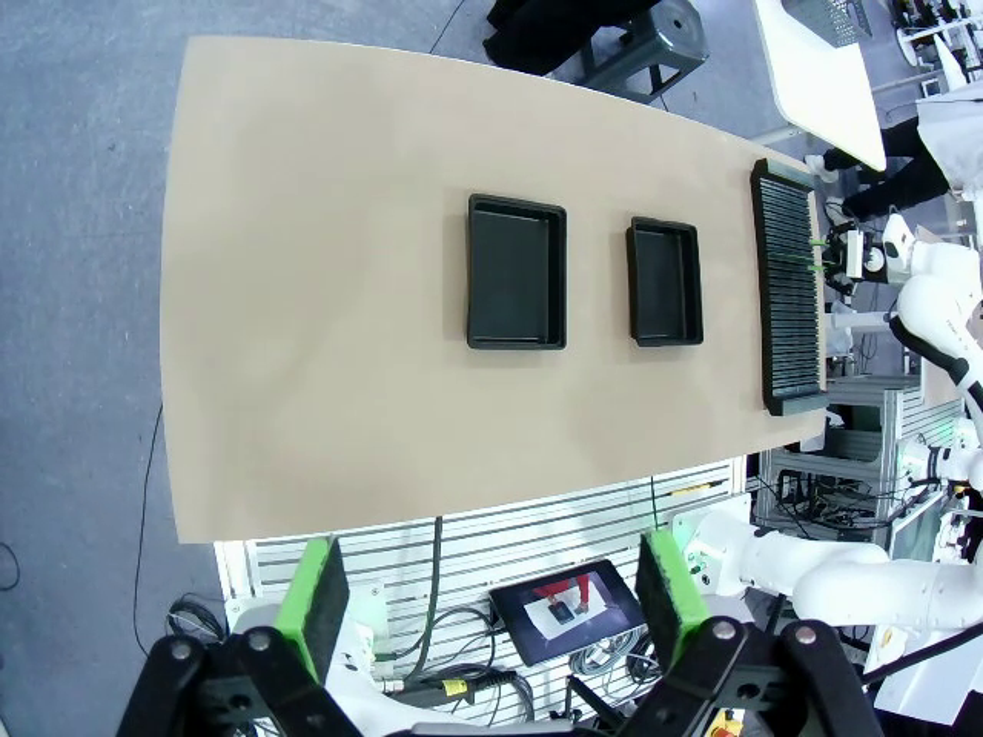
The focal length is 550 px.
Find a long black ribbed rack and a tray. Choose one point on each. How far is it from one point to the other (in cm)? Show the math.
Long black ribbed rack: pixel (779, 188), depth: about 93.4 cm
Tray: pixel (664, 254), depth: about 82.5 cm
Difference in the image plane: about 33.7 cm
Depth difference = 93.4 - 82.5 = 10.9 cm
Straight-line distance = sqrt(difference in the image plane^2 + depth difference^2) = sqrt(33.7^2 + 10.9^2) = 35.4 cm
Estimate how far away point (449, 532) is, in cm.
83.2
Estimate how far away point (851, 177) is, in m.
2.590
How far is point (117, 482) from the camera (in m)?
1.196
